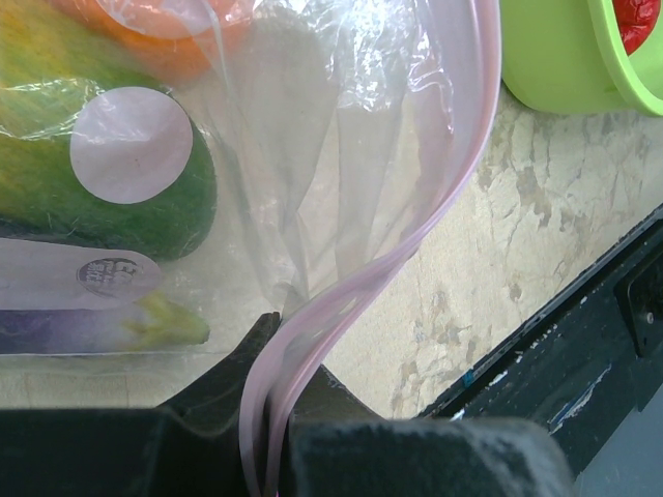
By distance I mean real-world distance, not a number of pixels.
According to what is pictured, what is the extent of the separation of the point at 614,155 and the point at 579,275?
0.116 m

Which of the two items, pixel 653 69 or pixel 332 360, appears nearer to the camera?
pixel 332 360

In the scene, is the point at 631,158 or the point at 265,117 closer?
the point at 265,117

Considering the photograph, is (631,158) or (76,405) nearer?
(76,405)

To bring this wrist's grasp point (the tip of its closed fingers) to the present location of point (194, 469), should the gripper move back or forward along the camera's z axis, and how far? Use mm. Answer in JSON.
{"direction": "back", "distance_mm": 105}

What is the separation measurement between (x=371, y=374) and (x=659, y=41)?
1.401ft

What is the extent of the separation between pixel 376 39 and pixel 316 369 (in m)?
0.181

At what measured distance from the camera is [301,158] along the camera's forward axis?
0.220 m

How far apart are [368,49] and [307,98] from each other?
1.55 inches

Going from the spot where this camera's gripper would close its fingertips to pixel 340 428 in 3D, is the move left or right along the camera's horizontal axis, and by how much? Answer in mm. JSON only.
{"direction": "right", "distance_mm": 18}

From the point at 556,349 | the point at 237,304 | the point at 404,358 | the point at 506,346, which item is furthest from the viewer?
the point at 556,349

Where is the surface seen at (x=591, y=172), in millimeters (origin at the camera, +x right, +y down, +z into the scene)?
(207, -61, 369)

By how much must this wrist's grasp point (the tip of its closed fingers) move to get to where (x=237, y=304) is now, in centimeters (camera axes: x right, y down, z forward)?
(-2.7, 0.1, 5.7)

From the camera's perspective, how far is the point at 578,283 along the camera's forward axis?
354 mm

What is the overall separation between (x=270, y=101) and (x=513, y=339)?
0.221 meters

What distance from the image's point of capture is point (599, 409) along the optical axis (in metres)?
0.356

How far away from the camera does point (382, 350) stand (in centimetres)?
24.2

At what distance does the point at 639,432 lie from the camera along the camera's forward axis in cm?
39.1

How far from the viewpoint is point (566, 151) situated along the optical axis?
348 mm

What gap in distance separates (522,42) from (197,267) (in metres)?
0.223

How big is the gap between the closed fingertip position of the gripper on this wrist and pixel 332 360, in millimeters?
84

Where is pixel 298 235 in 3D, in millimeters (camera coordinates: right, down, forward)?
(-16, -6, 219)

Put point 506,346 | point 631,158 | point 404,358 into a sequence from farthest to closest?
point 631,158, point 506,346, point 404,358

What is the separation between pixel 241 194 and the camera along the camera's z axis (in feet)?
0.680

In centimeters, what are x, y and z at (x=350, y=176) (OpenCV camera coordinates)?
(0.9, -3.7, 22.9)

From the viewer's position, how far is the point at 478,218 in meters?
0.289

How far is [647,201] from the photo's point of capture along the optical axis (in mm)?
425
